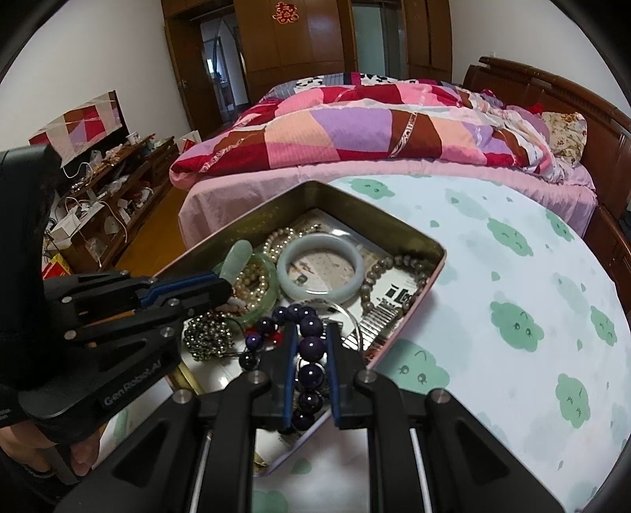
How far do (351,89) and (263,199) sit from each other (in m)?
0.637

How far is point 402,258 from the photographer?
0.672 ft

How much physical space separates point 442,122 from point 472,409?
2.951 feet

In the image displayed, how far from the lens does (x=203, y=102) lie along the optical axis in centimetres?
273.8

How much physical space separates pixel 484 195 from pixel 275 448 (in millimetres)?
375

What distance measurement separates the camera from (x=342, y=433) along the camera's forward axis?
0.129 m

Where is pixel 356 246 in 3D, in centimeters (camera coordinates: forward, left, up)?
(22.6, -4.6, 2.2)

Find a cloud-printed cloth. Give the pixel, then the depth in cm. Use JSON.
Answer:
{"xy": [512, 276], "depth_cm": 18.2}

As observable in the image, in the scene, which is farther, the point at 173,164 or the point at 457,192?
the point at 173,164

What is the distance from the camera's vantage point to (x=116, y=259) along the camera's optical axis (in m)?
1.242

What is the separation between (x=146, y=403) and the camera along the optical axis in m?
0.137

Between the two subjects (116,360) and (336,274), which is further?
(336,274)

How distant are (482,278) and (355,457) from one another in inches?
7.50

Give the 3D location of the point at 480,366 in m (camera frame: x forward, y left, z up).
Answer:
(0.140, -0.133, -0.074)

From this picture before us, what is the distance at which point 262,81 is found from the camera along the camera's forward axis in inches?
91.94

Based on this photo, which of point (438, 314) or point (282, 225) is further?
point (282, 225)

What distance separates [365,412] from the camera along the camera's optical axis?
6.4 centimetres

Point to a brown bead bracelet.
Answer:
[398,272]

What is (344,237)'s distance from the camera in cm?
23.4
